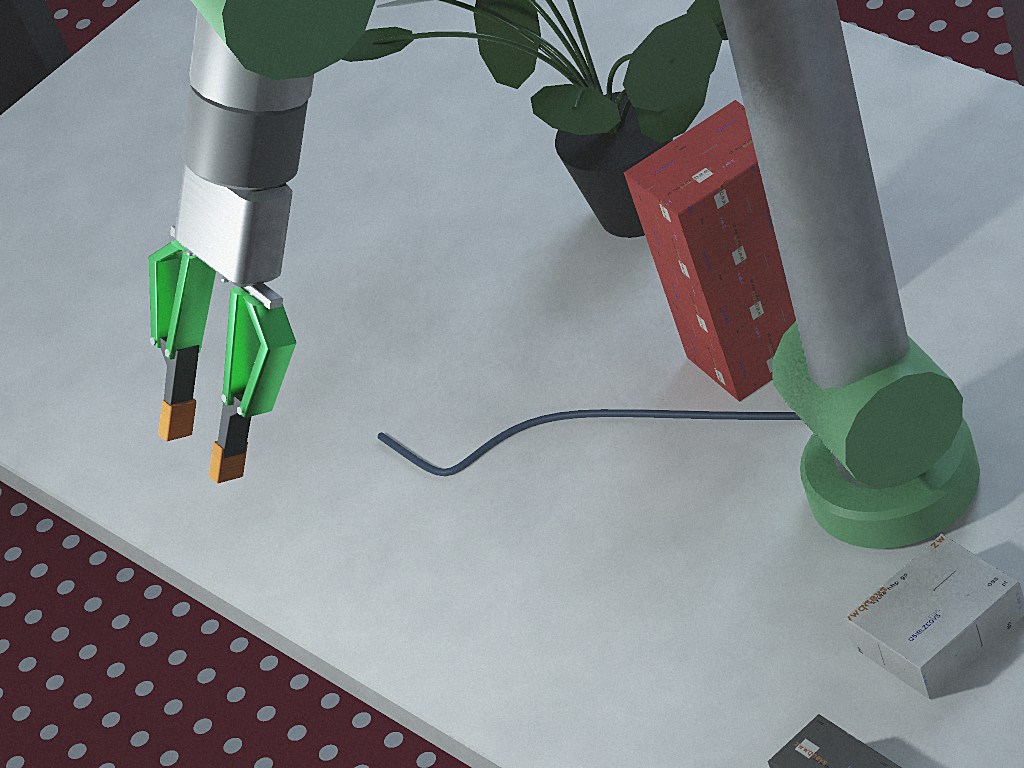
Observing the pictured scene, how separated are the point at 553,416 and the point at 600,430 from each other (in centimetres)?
3.8

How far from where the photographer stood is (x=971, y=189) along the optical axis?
2.391 m

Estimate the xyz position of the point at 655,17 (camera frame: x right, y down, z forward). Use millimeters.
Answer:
(114, -291, 2638)

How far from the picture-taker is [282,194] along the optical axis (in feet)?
5.990

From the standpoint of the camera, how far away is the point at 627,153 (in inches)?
94.56

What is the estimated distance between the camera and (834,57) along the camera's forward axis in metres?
1.935

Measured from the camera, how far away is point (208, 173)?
1812mm

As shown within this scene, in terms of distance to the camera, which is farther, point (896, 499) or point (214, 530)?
point (214, 530)

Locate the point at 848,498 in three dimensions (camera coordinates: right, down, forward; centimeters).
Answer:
(21.9, 7.5, 216.0)

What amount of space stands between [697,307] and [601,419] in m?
0.121

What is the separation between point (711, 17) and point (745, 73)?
1.559 ft

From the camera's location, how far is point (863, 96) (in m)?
2.498

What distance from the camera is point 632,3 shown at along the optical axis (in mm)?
2660

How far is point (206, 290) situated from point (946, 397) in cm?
50.0

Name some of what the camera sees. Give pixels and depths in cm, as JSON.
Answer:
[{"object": "box", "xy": [935, 615], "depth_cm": 207.4}]

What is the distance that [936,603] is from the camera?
2081 millimetres

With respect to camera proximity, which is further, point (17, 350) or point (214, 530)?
point (17, 350)

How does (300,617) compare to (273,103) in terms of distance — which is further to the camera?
(300,617)
